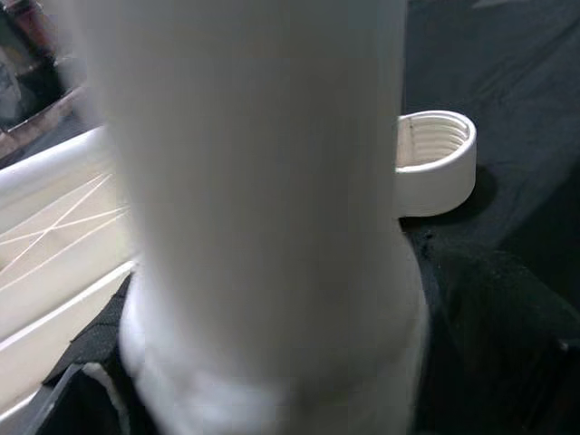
### Need depth of pixel (212, 276) from the camera. I need it in millimetres.
~62 mm

### From where this photo was taken, how far away is pixel (124, 418)? I need it in millimetres.
~64 mm

### Q: distance between pixel (512, 407) and pixel (124, 418)? I need it in millimetres.
~68 mm

